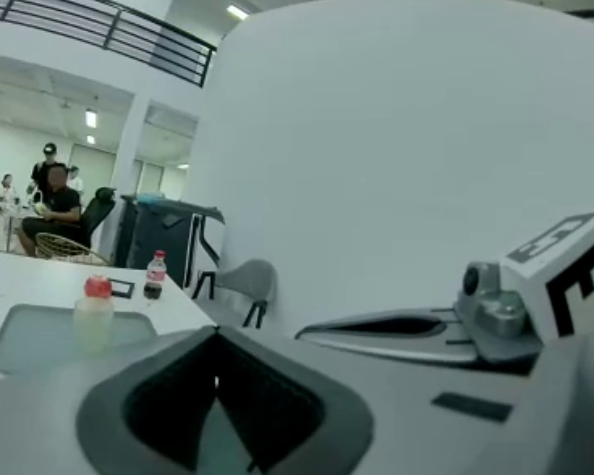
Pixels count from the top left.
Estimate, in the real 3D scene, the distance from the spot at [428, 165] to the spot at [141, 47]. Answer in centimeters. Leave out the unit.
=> 360.3
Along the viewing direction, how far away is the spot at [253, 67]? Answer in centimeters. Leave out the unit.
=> 217.3
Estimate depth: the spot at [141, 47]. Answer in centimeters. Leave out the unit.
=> 224.4
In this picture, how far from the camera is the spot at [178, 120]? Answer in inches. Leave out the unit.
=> 124.2
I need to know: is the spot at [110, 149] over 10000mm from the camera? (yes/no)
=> no
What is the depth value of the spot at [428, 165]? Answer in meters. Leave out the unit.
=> 1.151
